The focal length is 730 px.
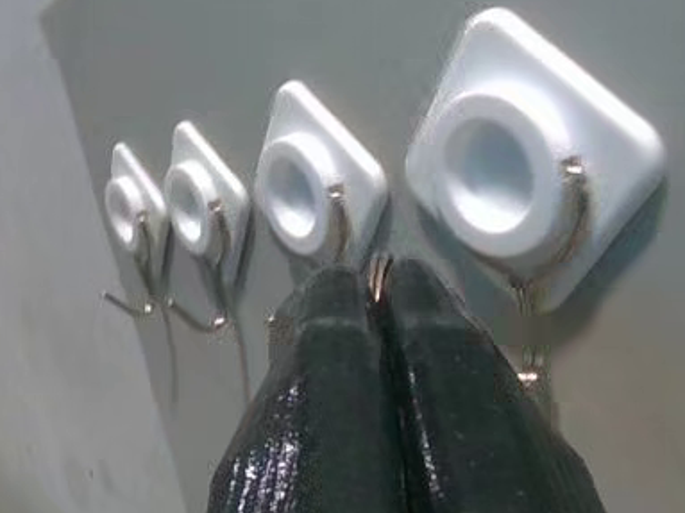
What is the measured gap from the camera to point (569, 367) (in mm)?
127

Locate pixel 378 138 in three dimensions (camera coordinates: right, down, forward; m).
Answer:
(0.007, -0.025, 0.153)

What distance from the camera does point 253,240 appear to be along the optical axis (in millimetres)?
213

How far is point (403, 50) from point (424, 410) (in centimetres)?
9.0

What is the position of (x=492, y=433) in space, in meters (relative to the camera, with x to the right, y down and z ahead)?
(0.013, 0.016, 0.064)

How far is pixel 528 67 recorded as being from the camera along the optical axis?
0.114 m

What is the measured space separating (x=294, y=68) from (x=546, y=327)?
8.5cm

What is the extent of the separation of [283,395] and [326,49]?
107 millimetres

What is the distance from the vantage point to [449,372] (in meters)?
0.070

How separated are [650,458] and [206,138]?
14.6 cm

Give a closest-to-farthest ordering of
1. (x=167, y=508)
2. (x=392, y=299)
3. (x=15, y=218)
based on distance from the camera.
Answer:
(x=392, y=299), (x=167, y=508), (x=15, y=218)

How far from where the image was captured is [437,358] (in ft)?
0.237

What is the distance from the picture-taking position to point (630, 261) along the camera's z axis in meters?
0.113

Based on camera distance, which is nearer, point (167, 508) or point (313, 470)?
point (313, 470)

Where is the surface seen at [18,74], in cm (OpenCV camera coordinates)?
(-16.8, -9.5, 37.1)

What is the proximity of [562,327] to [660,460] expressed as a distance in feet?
0.084

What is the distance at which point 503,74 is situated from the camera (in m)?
0.118

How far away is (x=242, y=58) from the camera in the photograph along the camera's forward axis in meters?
0.189

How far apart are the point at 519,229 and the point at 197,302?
0.528 feet

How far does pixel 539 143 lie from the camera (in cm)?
11.4

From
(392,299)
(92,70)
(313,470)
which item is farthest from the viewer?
(92,70)

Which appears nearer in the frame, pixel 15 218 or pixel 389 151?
pixel 389 151

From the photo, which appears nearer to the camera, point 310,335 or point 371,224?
point 310,335
